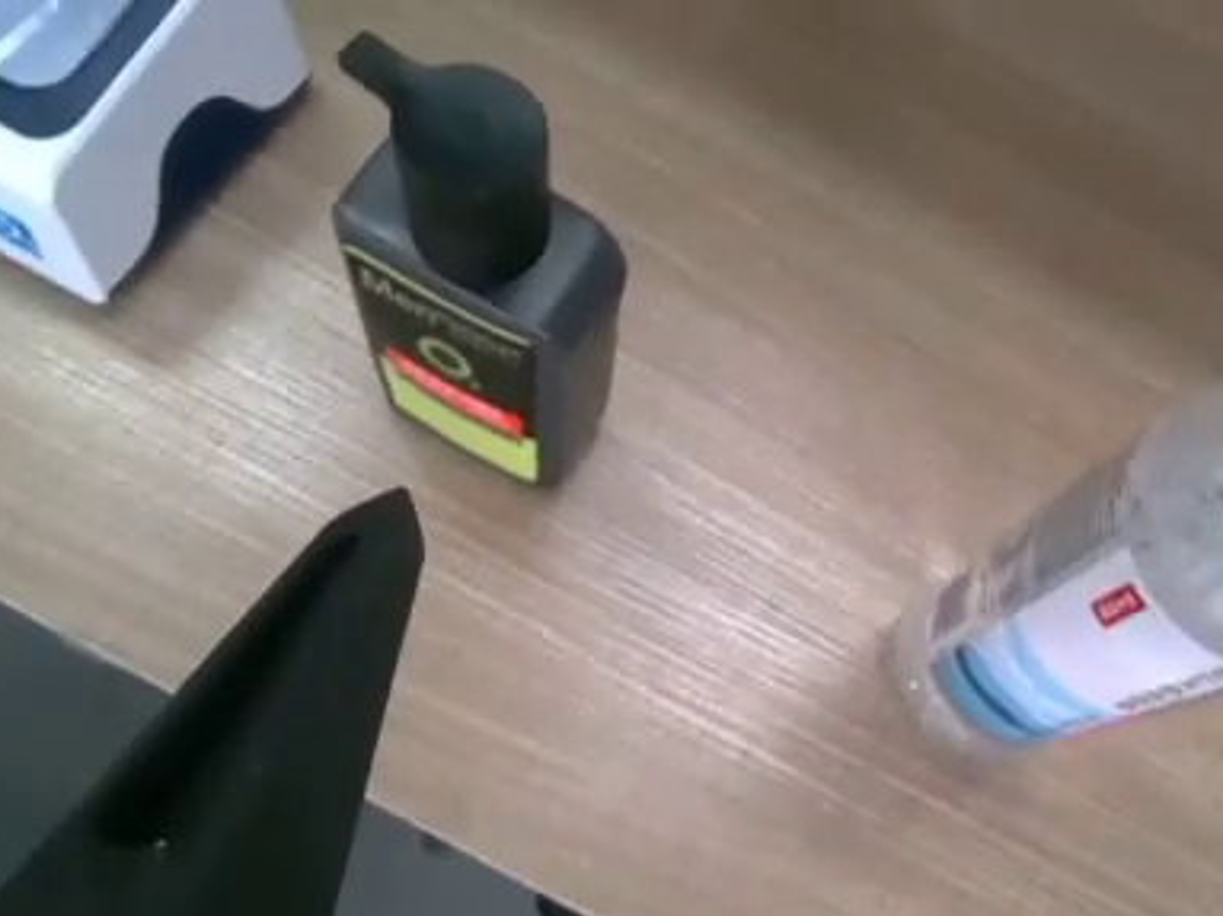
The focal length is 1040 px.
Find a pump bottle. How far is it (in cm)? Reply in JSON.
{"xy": [477, 304], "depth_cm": 25.2}
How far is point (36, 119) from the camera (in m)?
0.287
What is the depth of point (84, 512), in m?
0.312
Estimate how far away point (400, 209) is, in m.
0.250
